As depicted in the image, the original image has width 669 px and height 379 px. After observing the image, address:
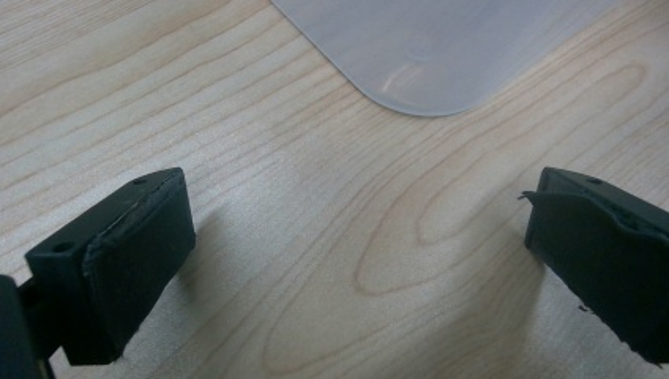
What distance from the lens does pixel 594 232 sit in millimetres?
68

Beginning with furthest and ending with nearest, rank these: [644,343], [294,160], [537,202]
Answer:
[294,160] → [537,202] → [644,343]

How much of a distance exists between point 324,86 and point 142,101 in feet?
0.199

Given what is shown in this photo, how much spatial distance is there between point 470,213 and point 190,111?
94 mm

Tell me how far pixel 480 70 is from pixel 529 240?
0.199 ft

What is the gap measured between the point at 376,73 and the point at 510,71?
4.7cm

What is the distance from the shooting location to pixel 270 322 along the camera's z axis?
8.8 cm

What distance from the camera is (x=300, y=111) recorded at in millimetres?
112

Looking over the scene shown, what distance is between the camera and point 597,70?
0.120 meters

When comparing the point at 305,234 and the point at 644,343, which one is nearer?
the point at 644,343

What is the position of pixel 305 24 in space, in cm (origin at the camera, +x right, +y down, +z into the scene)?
(-1.1, -6.1, 12.5)

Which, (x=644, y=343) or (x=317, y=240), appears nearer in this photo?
(x=644, y=343)

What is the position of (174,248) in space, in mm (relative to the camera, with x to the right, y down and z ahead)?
(-36, 13, 77)

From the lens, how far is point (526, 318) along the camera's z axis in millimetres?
89

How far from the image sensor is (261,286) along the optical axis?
9.2 centimetres

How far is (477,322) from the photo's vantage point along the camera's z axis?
3.49 inches

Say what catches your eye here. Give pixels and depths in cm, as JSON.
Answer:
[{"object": "box", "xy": [426, 54], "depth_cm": 12.0}]

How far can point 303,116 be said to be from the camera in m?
0.112
